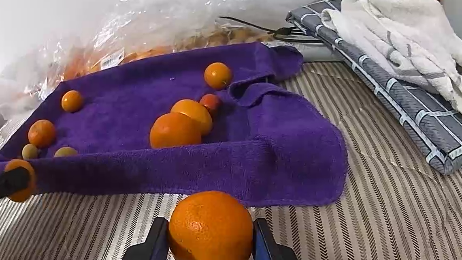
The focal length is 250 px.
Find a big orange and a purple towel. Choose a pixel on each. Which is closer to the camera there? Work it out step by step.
Big orange: at (210, 228), depth ~ 9.9 cm
Purple towel: at (269, 149), depth ~ 14.7 cm
Compare the depths: 9.9 < 14.7
Answer: big orange
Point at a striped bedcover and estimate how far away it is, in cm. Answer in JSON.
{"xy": [359, 240], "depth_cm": 12.5}
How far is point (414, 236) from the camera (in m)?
0.113
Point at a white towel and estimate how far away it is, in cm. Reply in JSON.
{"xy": [402, 28], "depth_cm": 16.5}
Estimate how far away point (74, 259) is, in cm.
15.6
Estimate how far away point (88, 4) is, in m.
0.411
